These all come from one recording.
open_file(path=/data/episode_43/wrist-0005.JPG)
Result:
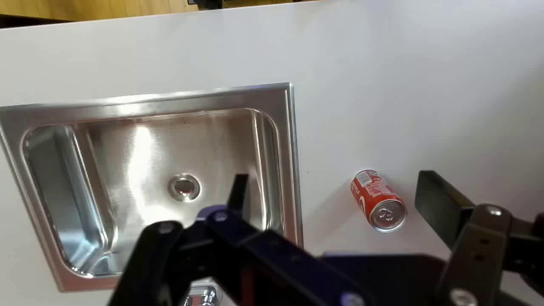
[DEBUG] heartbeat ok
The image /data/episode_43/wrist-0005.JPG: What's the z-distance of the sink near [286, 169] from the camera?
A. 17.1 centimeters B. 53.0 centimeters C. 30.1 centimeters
B
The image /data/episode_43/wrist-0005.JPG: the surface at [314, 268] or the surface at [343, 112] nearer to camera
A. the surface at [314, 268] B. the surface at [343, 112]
A
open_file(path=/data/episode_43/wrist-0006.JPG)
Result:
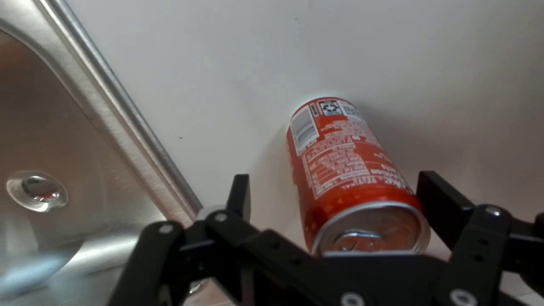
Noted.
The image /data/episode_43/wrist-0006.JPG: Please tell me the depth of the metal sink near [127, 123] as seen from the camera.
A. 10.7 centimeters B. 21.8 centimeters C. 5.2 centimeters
B
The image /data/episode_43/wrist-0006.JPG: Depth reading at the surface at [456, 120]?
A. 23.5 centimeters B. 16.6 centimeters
A
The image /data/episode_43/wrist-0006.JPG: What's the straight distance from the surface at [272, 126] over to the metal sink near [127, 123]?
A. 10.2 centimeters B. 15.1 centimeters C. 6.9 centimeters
A
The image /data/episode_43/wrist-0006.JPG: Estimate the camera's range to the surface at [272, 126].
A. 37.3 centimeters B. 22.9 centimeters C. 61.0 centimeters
B
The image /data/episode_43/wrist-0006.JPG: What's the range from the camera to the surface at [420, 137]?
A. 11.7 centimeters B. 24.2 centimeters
B
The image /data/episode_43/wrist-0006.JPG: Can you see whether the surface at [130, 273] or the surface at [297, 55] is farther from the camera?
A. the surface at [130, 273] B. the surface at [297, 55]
B
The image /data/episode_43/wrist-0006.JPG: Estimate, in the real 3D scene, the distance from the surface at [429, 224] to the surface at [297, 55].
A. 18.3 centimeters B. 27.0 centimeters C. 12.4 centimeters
C
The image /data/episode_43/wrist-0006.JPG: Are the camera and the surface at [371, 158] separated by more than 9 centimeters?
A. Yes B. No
A
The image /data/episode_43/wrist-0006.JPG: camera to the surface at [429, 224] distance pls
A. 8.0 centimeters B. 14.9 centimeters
B
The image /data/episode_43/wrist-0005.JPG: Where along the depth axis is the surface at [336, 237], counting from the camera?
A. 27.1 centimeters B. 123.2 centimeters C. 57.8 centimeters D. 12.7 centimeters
C
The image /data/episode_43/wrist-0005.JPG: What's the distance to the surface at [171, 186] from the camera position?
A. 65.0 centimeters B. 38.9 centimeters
A
